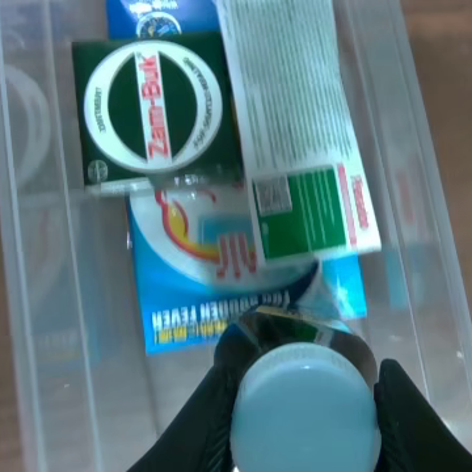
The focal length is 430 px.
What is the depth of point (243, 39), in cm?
17.9
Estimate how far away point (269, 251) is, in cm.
17.2
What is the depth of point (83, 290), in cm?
21.4
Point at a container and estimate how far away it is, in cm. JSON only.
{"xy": [104, 393], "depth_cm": 20.9}
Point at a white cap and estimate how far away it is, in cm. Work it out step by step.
Location: (306, 430)
Edges: (235, 407), (374, 407)
Span in pixels = 374 - 235 = 139 px
Actual span ≈ 2.5 cm
Depth = focal length * actual span / span in pixels = 430 * 2.5 / 139 = 7.7 cm
